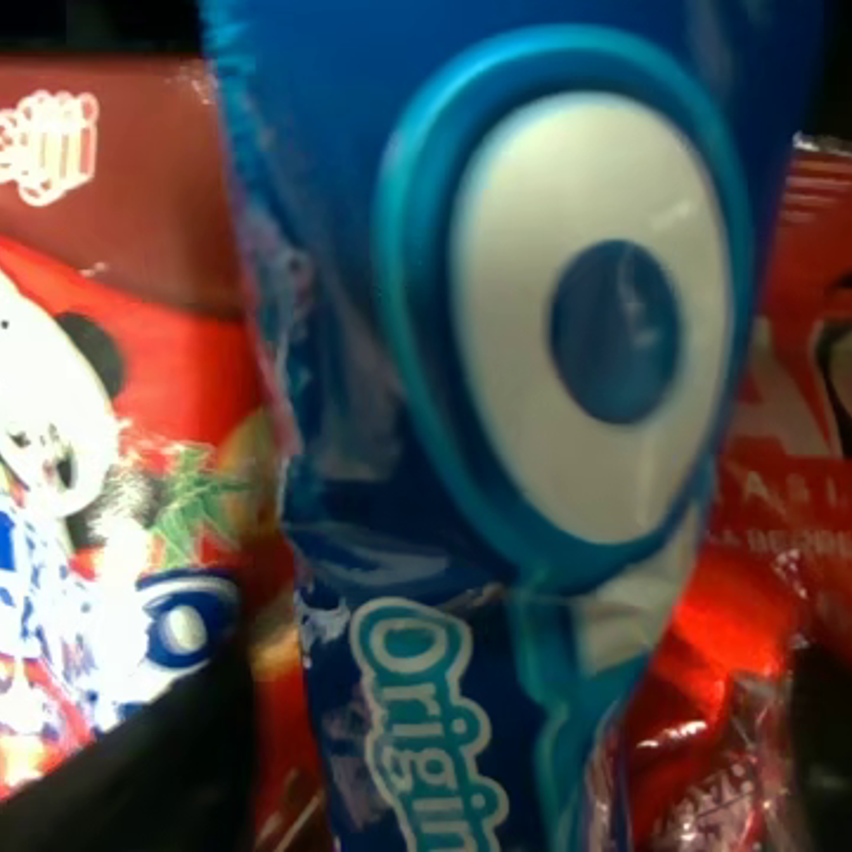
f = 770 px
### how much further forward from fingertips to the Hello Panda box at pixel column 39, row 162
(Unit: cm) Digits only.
0.6

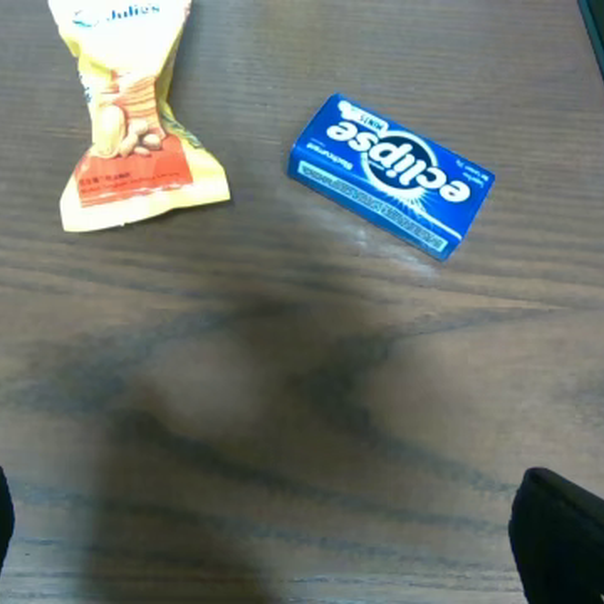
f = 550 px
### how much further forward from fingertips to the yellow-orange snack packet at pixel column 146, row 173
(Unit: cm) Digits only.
14.0

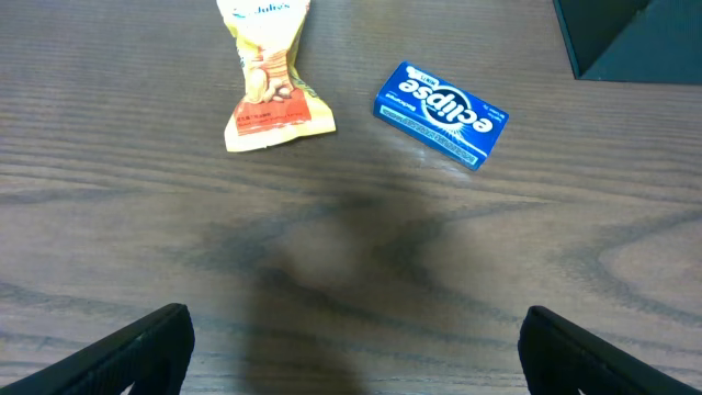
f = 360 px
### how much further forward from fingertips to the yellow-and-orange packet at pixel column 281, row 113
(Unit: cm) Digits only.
14.0

